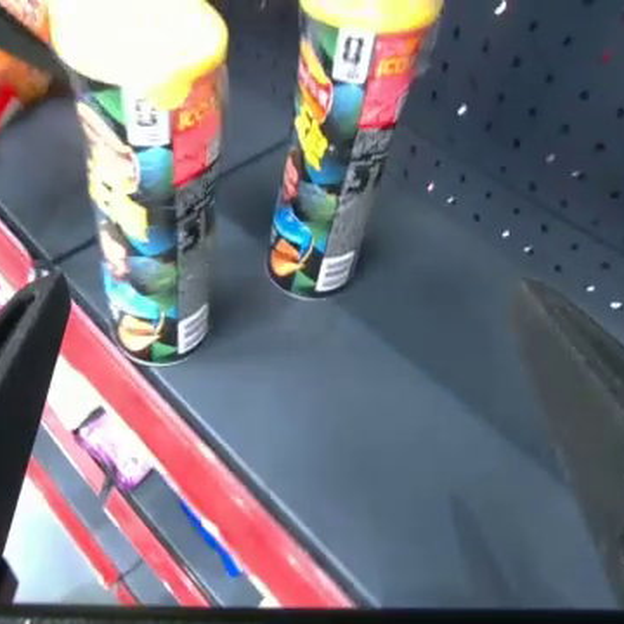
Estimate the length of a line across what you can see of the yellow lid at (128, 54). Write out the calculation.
Real size ≈ 6.1 cm
Endpoints: (59, 54), (224, 54)
Size in pixels = 224 - 59 = 165 px
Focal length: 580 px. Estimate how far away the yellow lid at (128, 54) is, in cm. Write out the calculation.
Distance = focal length × real size / size in pixels = 580 × 6.1 / 165 = 21.4 cm
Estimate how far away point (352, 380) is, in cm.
38.1
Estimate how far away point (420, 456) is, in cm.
35.0
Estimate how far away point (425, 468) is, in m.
0.345
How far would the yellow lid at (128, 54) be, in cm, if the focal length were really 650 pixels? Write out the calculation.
Distance = focal length × real size / size in pixels = 650 × 6.1 / 165 = 24.0 cm
